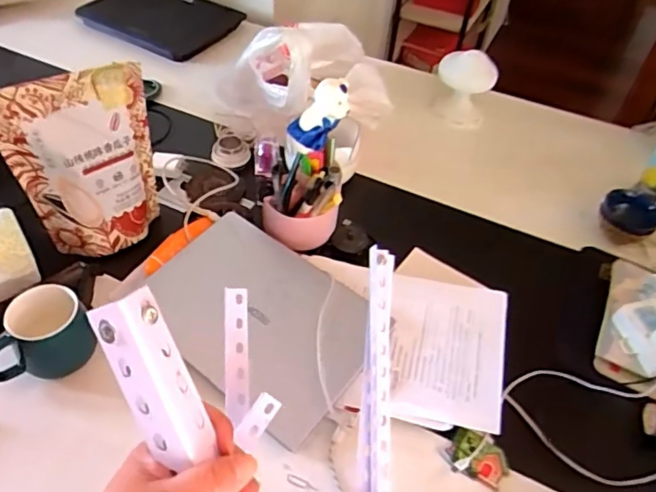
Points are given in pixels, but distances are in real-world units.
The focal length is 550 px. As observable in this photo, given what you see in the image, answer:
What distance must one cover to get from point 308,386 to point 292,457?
0.085 meters

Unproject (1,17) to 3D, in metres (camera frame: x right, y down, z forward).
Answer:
(-0.822, -0.577, 1.331)

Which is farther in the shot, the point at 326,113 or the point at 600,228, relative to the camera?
the point at 600,228

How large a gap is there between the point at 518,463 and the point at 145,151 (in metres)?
0.653

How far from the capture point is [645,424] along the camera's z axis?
2.263 feet

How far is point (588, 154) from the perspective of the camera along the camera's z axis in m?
1.173

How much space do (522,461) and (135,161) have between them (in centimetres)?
64.9

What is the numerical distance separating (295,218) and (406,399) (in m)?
0.296

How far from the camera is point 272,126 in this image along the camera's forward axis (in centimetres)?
102.6

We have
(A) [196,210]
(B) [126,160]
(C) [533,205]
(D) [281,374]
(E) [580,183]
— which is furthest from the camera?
(E) [580,183]

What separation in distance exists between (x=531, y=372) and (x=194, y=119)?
0.763 m

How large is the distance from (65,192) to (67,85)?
0.478ft

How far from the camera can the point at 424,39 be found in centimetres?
237.6

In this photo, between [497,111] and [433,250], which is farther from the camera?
[497,111]

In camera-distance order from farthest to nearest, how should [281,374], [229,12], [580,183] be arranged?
[229,12], [580,183], [281,374]

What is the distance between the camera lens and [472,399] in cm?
67.6

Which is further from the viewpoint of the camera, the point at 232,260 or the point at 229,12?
the point at 229,12

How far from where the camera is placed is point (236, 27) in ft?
4.360

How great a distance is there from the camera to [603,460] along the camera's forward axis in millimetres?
666

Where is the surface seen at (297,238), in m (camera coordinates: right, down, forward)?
(-0.048, -0.013, 0.832)

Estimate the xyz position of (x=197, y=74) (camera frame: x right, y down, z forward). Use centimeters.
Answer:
(-28.0, -36.8, 115.3)

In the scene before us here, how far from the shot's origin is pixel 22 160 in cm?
70.1

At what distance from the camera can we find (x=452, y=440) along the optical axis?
2.187 feet
